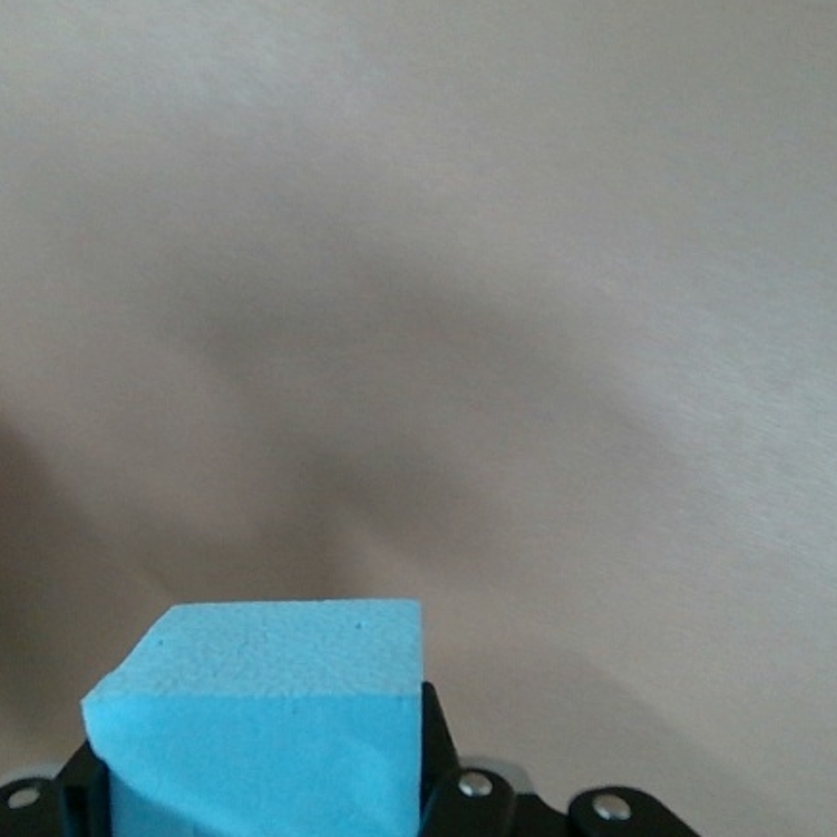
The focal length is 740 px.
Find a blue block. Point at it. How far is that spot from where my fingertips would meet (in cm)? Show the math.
Where the fingertips would meet: pixel (279, 715), depth ≈ 16.4 cm
Blue block: pixel (253, 730), depth ≈ 11.4 cm
Forward = object depth − fingertip depth = 11.4 − 16.4 = -5.0 cm
Right of the fingertips ≈ -0.1 cm
Down from the fingertips ≈ -1.6 cm
Straight-line distance = √(forward² + right² + down²) = √((-5.0)² + (-0.1)² + (-1.6)²) = 5.3 cm
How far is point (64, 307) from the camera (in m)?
0.289
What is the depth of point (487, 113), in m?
0.232
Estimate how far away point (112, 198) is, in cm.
27.7
